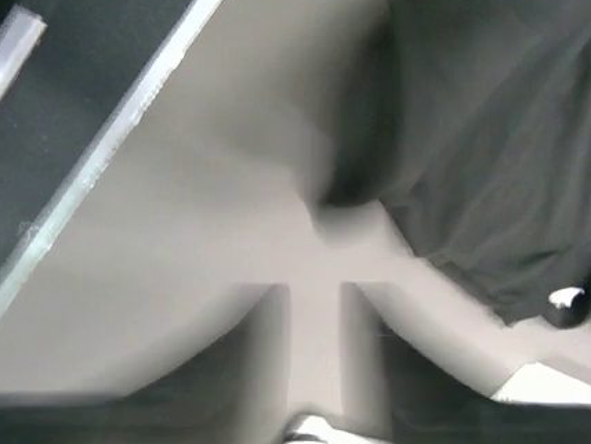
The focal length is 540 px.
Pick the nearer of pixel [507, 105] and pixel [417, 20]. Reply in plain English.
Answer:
Looks like pixel [417, 20].
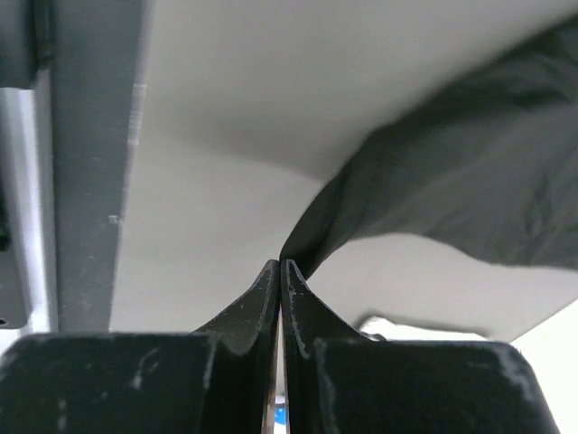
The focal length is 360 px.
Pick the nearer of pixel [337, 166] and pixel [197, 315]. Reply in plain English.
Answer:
Looks like pixel [337, 166].
